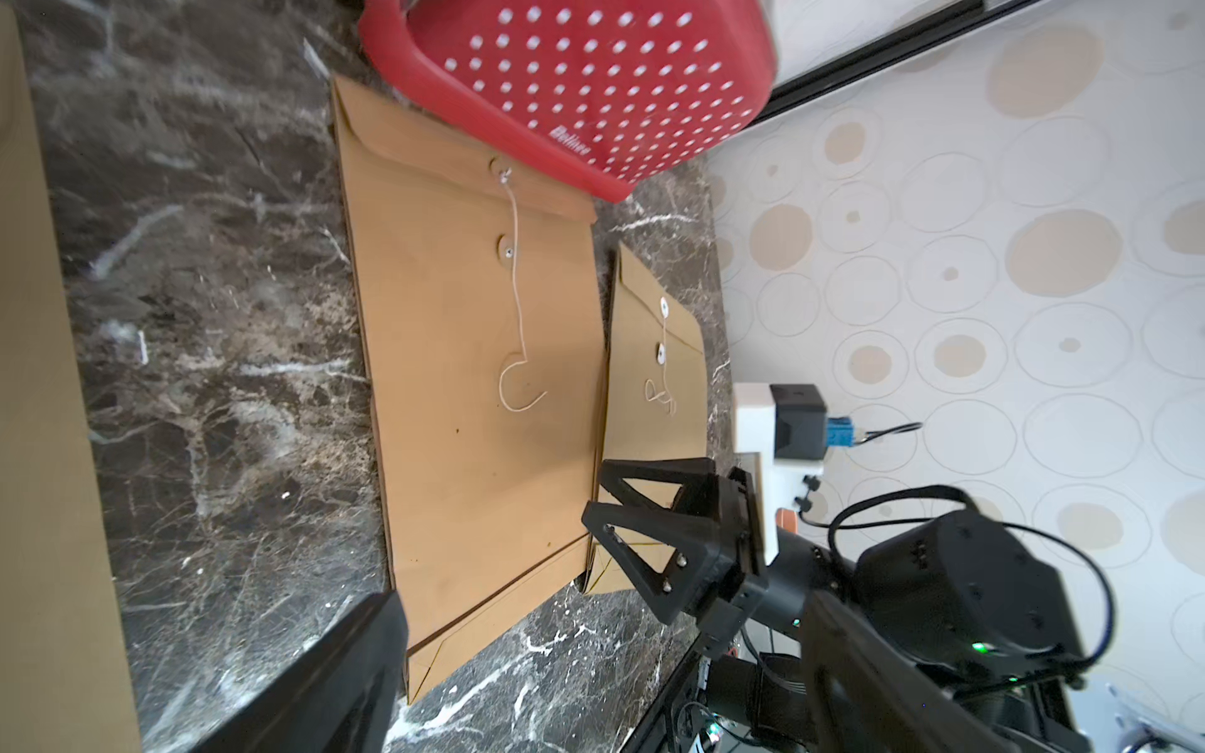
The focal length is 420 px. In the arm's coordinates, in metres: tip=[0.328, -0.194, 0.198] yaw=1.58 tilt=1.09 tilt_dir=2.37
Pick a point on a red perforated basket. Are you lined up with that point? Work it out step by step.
Red perforated basket: pixel (600, 90)
Spot straight below the gripper: (287, 541)
Gap right in the picture ≈ 0.108 m
Gap up in the picture ≈ 0.262 m
Picture right, in the arm's axes = (cos(yaw), sin(yaw)) = (cos(1.58), sin(1.58)) = (-0.009, 1.000)
Picture up, in the arm's axes = (-sin(yaw), cos(yaw)) = (-1.000, -0.009)
Move = gap right · picture right + gap up · picture up = 0.108 · (-0.009, 1.000) + 0.262 · (-1.000, -0.009) = (-0.263, 0.106) m
Target = tip + move = (0.328, -0.194) + (-0.263, 0.106) = (0.065, -0.088) m
Distance to move = √((-0.263)² + 0.106²) = 0.284 m
Lined up (within 0.02 m)? 0.284 ≥ 0.02, so no
